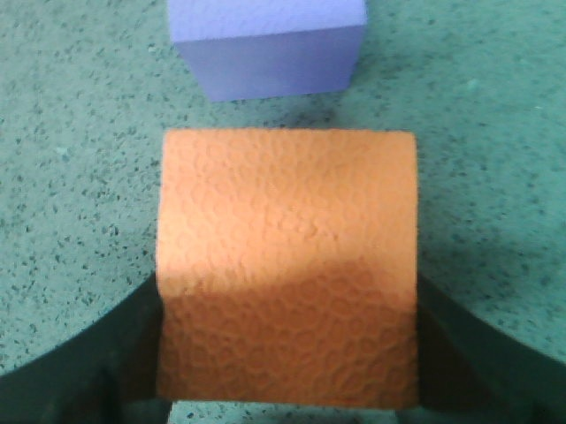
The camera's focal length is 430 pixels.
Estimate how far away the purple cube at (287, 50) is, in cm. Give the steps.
Actual size: about 6.0 cm
Edges: (178, 50), (358, 50)
Size in the image = 358 - 178 = 180 px
Depth = focal length * actual size / size in the image = 430 * 6.0 / 180 = 14.3 cm
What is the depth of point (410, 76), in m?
0.19
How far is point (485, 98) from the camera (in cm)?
18.8
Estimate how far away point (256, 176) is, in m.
0.10
